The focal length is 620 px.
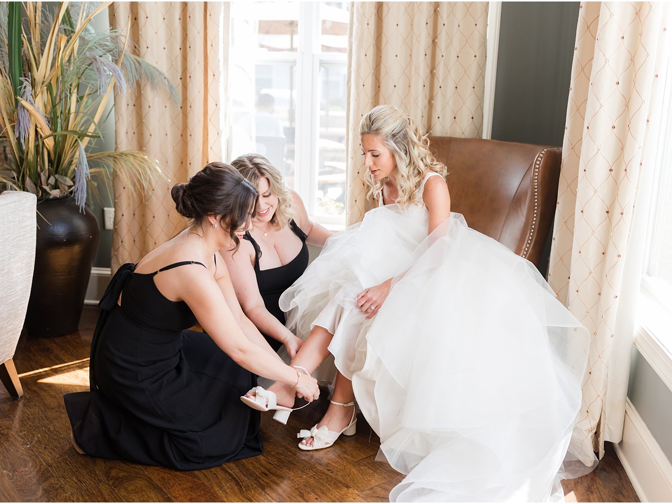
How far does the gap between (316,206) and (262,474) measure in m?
1.93

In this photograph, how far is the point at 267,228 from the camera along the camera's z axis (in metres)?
2.50

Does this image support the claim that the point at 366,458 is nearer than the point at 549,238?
Yes

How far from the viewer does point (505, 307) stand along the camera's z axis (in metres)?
1.97

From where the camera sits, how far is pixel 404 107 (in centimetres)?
303

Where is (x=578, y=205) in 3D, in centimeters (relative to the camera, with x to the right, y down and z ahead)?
(81, -16, 207)

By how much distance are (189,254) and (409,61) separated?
5.52ft

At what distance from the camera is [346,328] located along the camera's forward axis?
6.94ft

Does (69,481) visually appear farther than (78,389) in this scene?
No

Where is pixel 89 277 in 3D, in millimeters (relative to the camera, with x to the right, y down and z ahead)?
(-1317, 135, 3311)

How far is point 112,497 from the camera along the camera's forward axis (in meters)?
1.84

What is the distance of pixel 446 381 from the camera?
1.86m

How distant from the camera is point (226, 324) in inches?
72.4

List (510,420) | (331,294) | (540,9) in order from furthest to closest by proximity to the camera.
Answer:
(540,9) > (331,294) > (510,420)

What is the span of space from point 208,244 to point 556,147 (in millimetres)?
1549

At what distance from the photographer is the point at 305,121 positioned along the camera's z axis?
3.52 metres

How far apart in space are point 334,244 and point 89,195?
179 cm

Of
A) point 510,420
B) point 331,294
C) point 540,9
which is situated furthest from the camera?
point 540,9

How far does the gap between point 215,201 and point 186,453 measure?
83 centimetres

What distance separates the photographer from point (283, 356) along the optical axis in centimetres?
234

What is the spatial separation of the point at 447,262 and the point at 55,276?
77.2 inches

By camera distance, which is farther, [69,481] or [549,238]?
[549,238]

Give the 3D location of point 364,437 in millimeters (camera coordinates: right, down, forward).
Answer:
(105, 678, 2255)
